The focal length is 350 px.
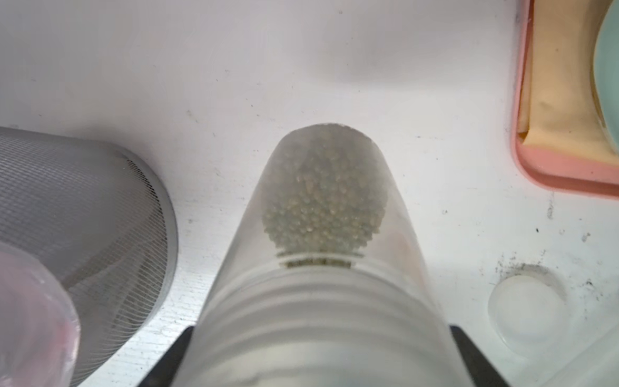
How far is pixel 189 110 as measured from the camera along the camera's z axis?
1.099ft

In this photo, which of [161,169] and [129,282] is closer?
[129,282]

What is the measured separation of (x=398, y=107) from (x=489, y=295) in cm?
16.4

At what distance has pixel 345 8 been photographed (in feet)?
0.991

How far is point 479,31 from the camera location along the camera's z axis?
285 millimetres

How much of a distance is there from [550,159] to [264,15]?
0.893ft

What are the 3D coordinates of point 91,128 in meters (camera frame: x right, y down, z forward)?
(-0.218, -0.062, 0.355)

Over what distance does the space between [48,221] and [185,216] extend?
5.33 inches

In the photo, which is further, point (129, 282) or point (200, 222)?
point (200, 222)

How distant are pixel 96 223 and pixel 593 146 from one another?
0.368 m

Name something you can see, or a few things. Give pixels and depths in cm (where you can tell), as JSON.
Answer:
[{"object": "short jar", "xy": [322, 293]}, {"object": "lined bin", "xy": [30, 180], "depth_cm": 21.5}]

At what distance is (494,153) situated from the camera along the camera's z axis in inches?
11.48

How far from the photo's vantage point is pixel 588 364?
0.294m

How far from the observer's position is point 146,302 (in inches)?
12.39

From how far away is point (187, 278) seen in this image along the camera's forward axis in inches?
13.71

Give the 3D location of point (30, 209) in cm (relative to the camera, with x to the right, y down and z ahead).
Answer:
(-15.5, 0.7, 20.4)

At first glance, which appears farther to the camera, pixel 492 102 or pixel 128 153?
pixel 128 153

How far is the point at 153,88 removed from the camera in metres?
0.340
